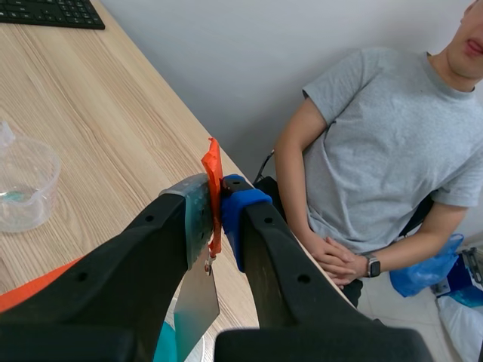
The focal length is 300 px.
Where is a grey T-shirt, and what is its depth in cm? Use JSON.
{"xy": [401, 141], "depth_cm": 73.7}
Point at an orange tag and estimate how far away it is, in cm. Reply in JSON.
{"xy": [213, 180], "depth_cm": 12.1}
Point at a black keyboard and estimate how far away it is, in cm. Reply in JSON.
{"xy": [50, 13], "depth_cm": 60.7}
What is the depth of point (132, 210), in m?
0.444
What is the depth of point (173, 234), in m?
0.093
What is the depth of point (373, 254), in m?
0.792
